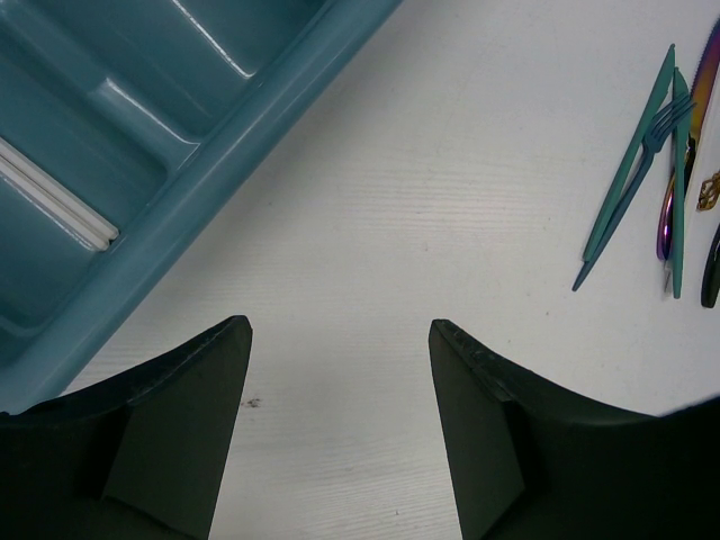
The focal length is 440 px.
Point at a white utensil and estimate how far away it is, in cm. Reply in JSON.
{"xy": [56, 204], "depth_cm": 23.1}
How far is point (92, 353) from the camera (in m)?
0.17
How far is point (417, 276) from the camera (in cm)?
30.9
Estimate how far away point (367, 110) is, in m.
0.28
